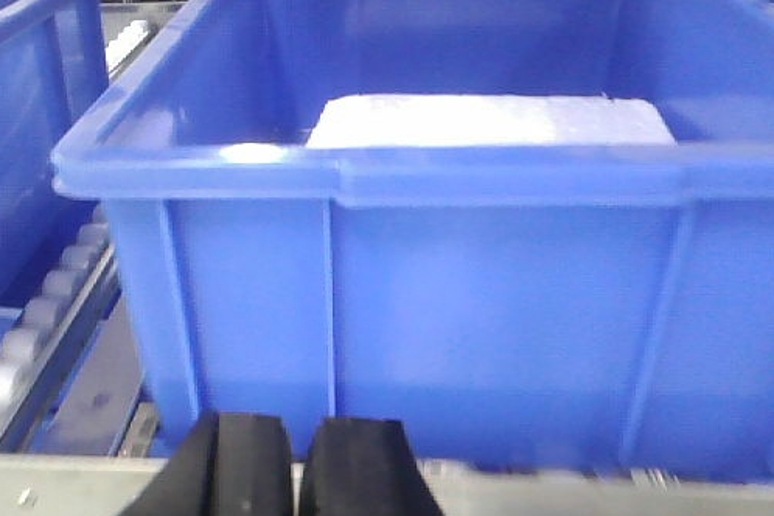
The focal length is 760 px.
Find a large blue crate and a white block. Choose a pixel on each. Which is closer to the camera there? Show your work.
Large blue crate: at (451, 257), depth ≈ 31.7 cm
White block: at (490, 122), depth ≈ 54.3 cm
Comparison: 31.7 < 54.3
Answer: large blue crate
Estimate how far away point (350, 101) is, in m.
0.587
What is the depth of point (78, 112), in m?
0.637
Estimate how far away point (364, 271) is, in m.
0.326
